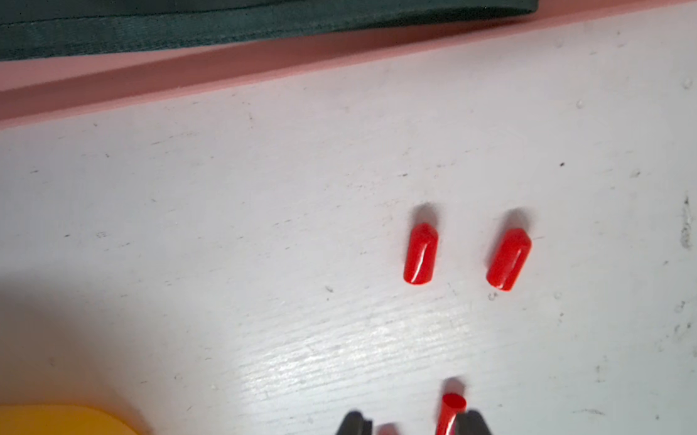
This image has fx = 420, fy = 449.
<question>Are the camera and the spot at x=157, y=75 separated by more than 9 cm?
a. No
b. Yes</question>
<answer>b</answer>
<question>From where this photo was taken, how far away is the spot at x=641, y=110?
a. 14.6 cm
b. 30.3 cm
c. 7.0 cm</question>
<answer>a</answer>
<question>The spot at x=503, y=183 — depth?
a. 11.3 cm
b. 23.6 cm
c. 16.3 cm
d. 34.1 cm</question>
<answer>c</answer>
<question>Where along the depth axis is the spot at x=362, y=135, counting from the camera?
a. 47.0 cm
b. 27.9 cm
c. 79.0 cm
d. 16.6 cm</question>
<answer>d</answer>
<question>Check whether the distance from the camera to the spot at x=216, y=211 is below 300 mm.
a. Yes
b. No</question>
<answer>a</answer>
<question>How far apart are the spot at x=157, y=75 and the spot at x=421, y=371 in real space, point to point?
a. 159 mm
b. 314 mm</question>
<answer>a</answer>
